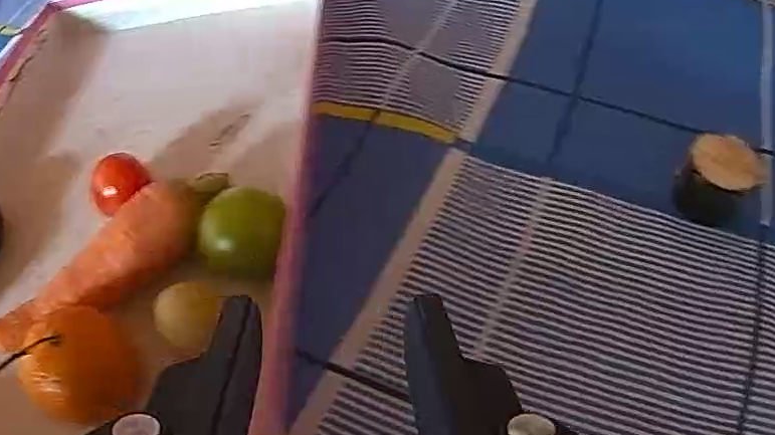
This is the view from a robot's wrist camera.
In the photo, is the green fruit at (241, 223) further right or further left than the tomato at (119, 173)?
Answer: right
Do you think the green fruit at (241, 223) is too wide for the gripper fingers if they open to 6cm? (Y/N)
Answer: N
If we moved the carrot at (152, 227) instead of the camera, which way sideways would it need to go to be horizontally centred in the photo?
Answer: right
